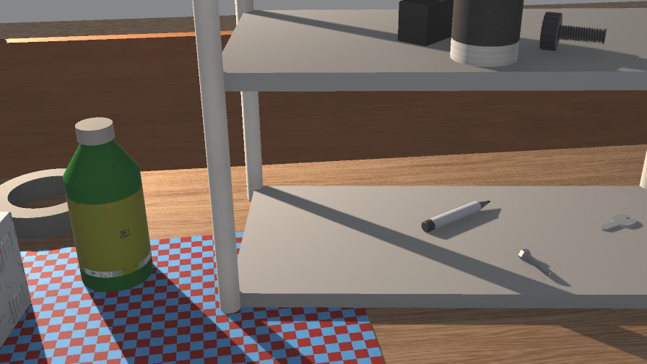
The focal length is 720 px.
Question: Measure how far the bolt near (559, 32) and pixel (291, 296) are from each other.
Options: 51 cm | 30 cm
Answer: 30 cm

Question: What's the z-distance of pixel (448, 193) from the camera?
Options: 76 cm | 121 cm | 48 cm
Answer: 76 cm

Question: Give me the range from the camera to the bolt near (559, 32).
Options: 31 cm | 17 cm | 55 cm | 10 cm
Answer: 55 cm

Question: What depth does the camera see the box near (424, 21) at?
Options: 93 cm | 251 cm | 152 cm | 56 cm
Answer: 56 cm

